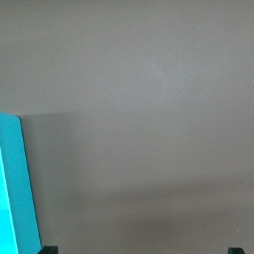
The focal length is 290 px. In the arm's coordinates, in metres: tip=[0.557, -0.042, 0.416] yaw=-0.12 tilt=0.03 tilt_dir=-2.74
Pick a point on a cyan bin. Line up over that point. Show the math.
Cyan bin: at (13, 185)
Where the gripper would land: (163, 153)
Error right in the image ≈ -0.268 m
Error up in the image ≈ -0.042 m
Image right, in the arm's axes = (cos(yaw), sin(yaw)) = (cos(-0.12), sin(-0.12)) = (0.993, -0.120)
Image up, in the arm's axes = (-sin(yaw), cos(yaw)) = (0.120, 0.993)
Move = error right × image right + error up × image up = -0.268 × (0.993, -0.120) + (-0.042) × (0.120, 0.993) = (-0.271, -0.010) m
New position = tip + move = (0.557, -0.042) + (-0.271, -0.010) = (0.286, -0.052) m
Length of the move = √((-0.271)² + (-0.010)²) = 0.271 m
Lined up before the move (within 0.02 m)? 0.271 ≥ 0.02, so no
